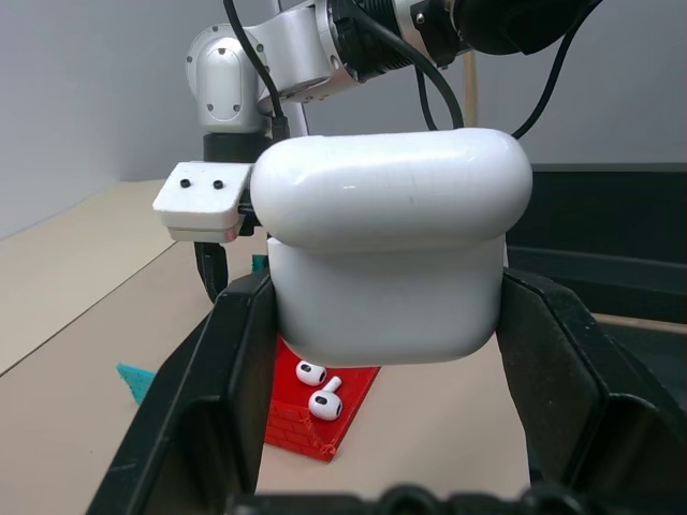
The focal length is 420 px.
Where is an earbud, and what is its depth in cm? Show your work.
Pixel: (325, 405)
Endpoints: (310, 398), (339, 398)
Apparent size = 339 − 310 = 29 px
Actual size ≈ 1.6 cm
Depth = focal length × actual size ÷ apparent size = 420 × 1.6 ÷ 29 = 23.2 cm
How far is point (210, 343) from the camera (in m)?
0.07
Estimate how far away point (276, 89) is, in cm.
27.9
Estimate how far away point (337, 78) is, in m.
0.28
